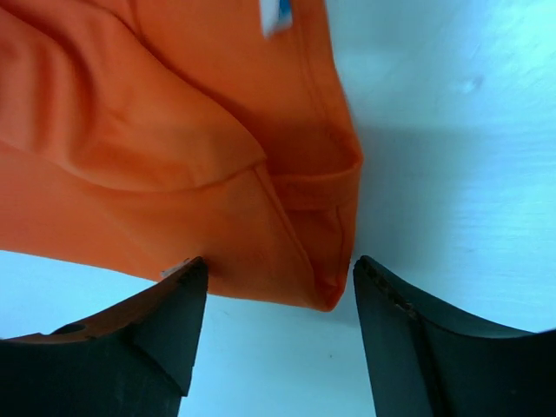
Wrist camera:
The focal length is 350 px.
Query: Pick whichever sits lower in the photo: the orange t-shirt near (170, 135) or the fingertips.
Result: the fingertips
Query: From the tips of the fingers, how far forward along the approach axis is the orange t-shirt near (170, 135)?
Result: 3.5cm
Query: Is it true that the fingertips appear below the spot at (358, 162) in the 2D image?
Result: yes
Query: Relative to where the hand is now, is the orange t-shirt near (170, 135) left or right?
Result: left
